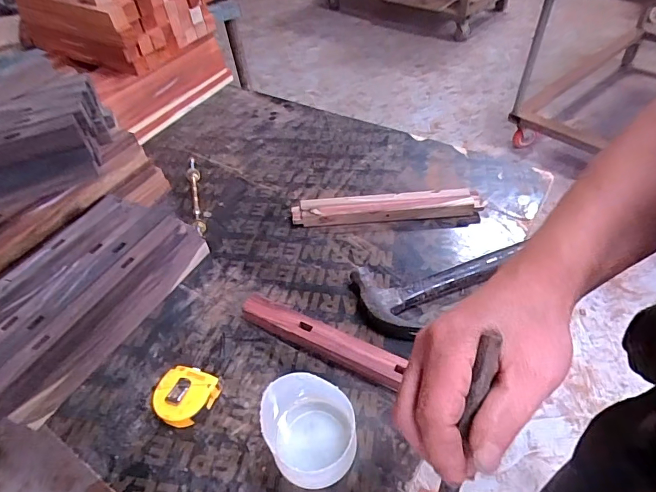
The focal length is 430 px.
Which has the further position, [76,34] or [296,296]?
[76,34]

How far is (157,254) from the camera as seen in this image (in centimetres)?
59.9

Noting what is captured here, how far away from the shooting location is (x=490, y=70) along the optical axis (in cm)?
239.2

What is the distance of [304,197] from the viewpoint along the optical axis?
30.34 inches

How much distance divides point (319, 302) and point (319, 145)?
38.5 centimetres

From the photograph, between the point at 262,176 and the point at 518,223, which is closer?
the point at 518,223

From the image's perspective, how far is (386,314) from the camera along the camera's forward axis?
22.40 inches

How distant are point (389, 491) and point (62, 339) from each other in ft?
1.349

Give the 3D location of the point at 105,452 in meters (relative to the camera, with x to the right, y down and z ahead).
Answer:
(-0.260, 0.240, 0.499)

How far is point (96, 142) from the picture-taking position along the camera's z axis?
62.6 cm

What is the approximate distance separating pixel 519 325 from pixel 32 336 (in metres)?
0.533

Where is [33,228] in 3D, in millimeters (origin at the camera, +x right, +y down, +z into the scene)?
(-419, -25, 609)

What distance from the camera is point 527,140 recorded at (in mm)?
1876

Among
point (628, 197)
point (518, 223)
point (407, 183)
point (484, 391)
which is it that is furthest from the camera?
point (407, 183)

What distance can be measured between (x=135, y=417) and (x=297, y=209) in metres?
0.383

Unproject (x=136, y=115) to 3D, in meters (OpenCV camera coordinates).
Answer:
(-0.388, -0.264, 0.866)

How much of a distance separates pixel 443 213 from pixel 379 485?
16.61 inches

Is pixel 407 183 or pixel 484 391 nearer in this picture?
pixel 484 391

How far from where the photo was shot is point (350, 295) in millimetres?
623

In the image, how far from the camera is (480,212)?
0.707m

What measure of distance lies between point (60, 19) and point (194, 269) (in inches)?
21.19

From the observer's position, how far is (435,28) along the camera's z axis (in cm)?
252.5

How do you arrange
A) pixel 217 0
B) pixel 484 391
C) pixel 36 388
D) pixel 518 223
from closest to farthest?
1. pixel 484 391
2. pixel 36 388
3. pixel 518 223
4. pixel 217 0
